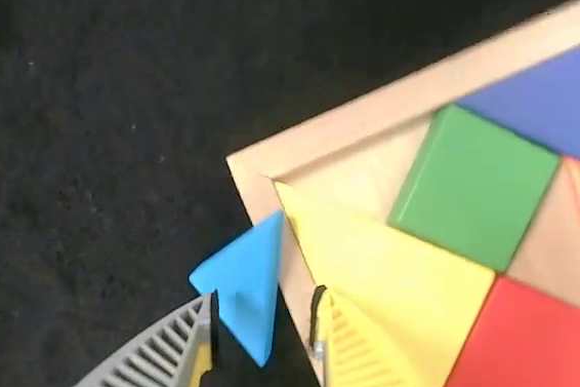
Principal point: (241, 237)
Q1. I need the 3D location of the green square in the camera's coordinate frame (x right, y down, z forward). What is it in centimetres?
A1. (6.7, -1.6, 13.1)

